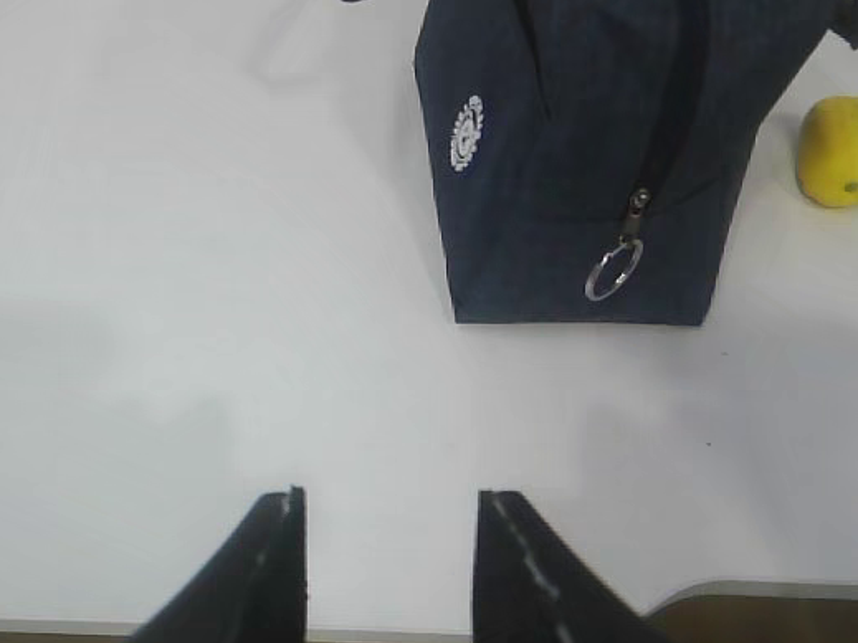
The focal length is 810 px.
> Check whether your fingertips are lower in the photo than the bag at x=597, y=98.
Yes.
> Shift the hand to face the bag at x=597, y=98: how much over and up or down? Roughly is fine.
0.08 meters to the right, then 0.05 meters up.
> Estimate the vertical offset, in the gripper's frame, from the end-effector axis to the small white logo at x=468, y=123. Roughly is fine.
0.03 meters up.
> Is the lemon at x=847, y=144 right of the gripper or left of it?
Right.
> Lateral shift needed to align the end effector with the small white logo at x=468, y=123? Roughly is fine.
0.04 meters to the right.
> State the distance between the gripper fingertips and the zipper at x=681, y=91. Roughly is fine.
About 0.27 meters.
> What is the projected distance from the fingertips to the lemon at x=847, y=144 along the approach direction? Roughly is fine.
About 0.36 meters.
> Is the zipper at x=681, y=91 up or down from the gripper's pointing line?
Up.
